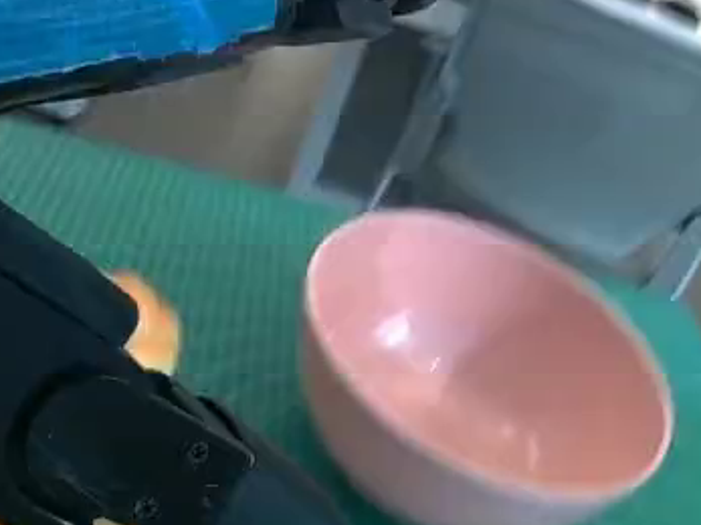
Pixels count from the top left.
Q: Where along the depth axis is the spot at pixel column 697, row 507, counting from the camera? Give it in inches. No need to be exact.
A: 20 in.
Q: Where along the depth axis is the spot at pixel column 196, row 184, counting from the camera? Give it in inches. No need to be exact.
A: 23 in.
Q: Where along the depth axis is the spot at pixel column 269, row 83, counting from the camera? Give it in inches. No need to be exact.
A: 90 in.
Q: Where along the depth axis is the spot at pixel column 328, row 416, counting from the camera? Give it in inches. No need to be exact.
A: 15 in.
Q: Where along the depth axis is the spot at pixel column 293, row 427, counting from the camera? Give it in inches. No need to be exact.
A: 17 in.
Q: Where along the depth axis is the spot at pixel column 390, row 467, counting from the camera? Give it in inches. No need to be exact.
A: 14 in.
